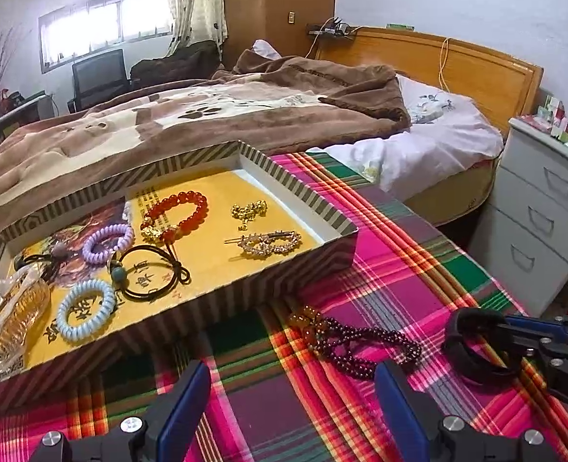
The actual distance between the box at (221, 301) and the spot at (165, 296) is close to 2.2 inches.
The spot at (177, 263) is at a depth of 8.6 inches.
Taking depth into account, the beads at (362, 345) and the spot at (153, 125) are 32.6 inches apart.
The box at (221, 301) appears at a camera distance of 6.7 inches.
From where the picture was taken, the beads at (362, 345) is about 6.7 inches away.
